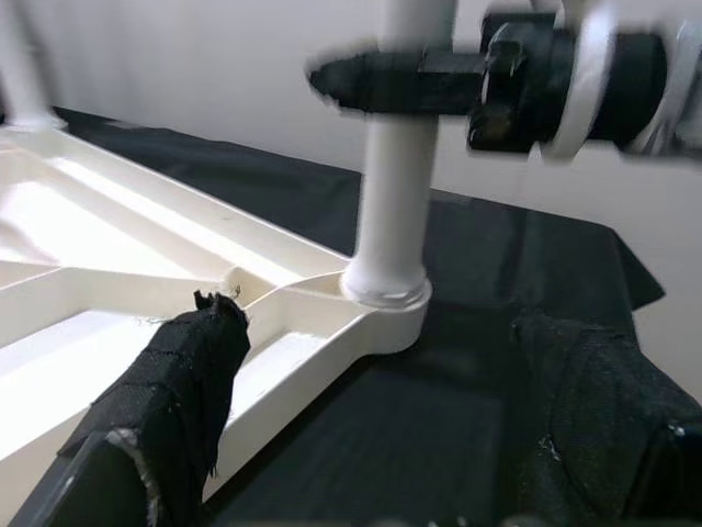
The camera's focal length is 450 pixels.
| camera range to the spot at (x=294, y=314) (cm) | 29.3 |
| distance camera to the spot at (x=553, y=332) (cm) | 9.2 |
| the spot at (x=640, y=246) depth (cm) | 49.6 |
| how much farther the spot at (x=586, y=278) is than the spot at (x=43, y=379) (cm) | 15.8 |
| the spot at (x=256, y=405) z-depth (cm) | 20.9 |
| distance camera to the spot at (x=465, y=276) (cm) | 38.7 |
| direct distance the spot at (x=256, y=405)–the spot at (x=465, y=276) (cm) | 23.5 |
